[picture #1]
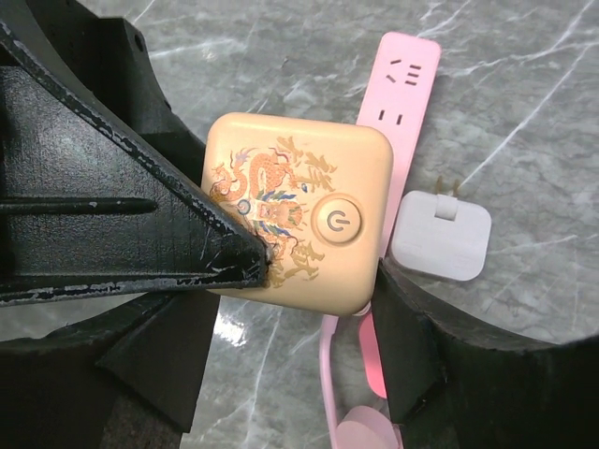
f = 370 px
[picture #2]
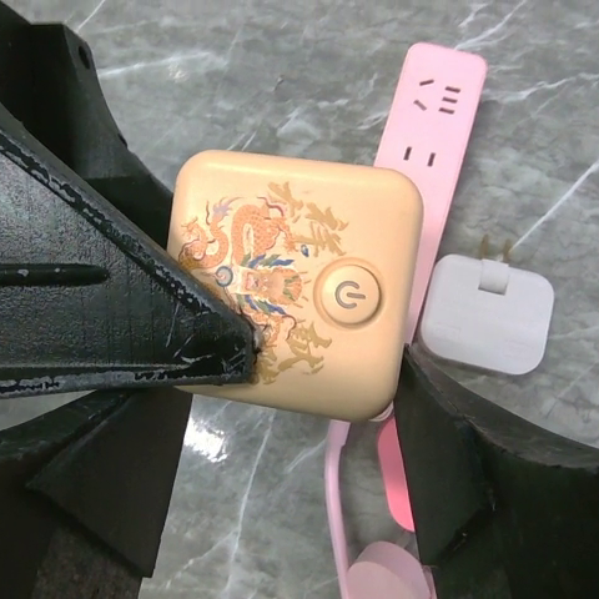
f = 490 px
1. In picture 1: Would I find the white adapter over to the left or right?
right
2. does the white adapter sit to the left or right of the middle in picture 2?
right
